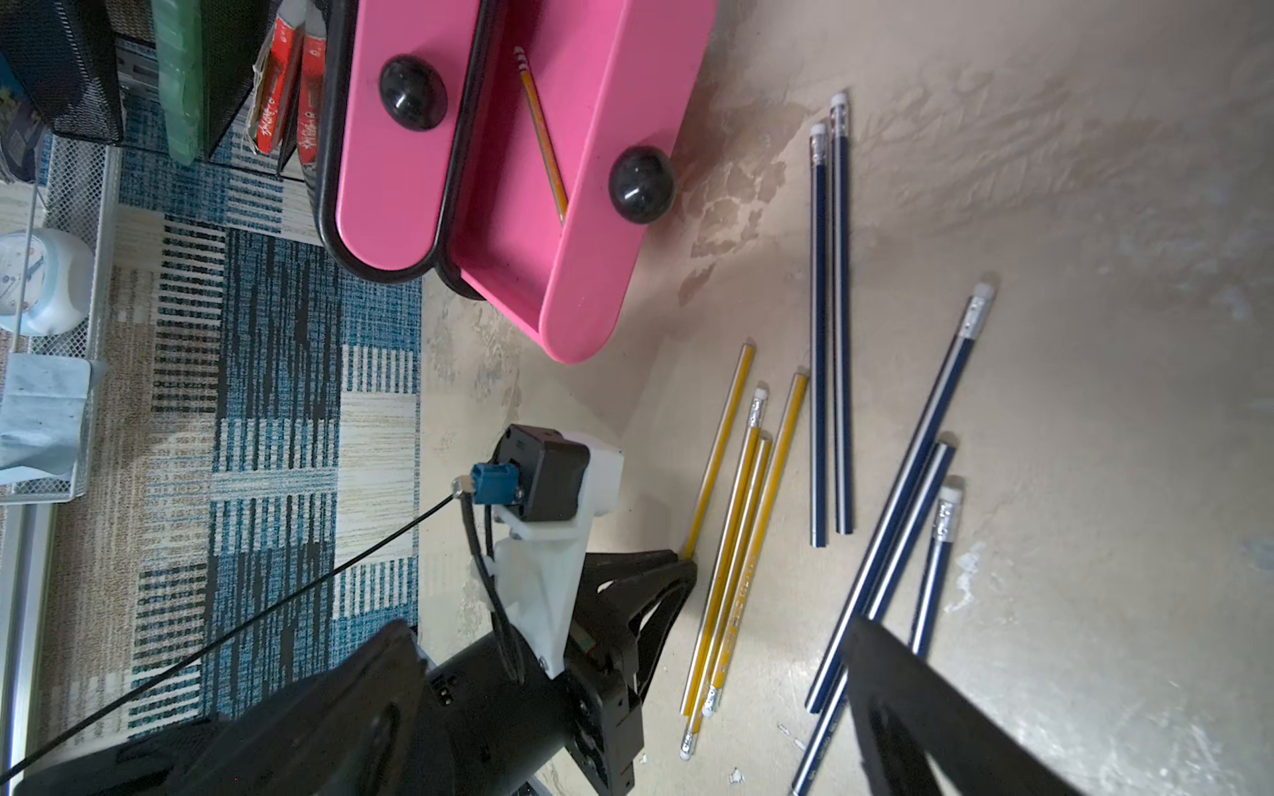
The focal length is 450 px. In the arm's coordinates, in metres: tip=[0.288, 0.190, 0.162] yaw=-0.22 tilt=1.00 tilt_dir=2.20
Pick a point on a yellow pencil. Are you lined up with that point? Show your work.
Yellow pencil: pixel (798, 379)
Spot straight below the gripper: (895, 556)
Error right in the image ≈ -0.037 m
Error up in the image ≈ 0.075 m
Image right, in the arm's axes = (cos(yaw), sin(yaw)) = (cos(-0.22), sin(-0.22)) = (0.976, -0.218)
Image up, in the arm's axes = (-sin(yaw), cos(yaw)) = (0.218, 0.976)
Move = error right × image right + error up × image up = -0.037 × (0.976, -0.218) + 0.075 × (0.218, 0.976) = (-0.020, 0.081) m
Target = tip + move = (0.288, 0.190) + (-0.020, 0.081) = (0.268, 0.271) m
Length of the move = √((-0.020)² + 0.081²) = 0.083 m
Lined up (within 0.02 m)? 0.083 ≥ 0.02, so no
